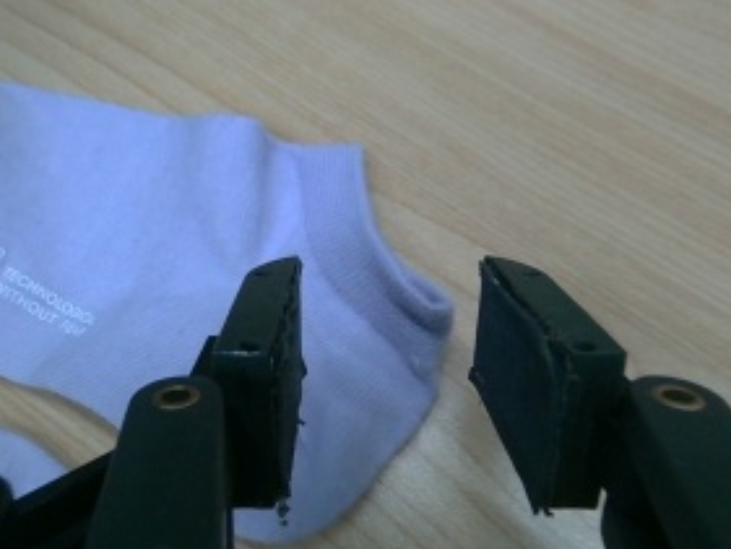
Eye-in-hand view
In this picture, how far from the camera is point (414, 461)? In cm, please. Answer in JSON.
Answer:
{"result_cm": 12.2}
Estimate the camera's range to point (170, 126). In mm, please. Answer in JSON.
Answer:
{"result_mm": 157}
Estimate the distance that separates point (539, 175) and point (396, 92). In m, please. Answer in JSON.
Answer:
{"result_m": 0.048}
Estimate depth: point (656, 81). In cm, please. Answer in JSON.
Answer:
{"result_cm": 16.3}
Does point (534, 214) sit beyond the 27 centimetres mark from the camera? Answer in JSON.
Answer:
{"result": false}
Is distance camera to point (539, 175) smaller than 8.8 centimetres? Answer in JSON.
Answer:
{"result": false}
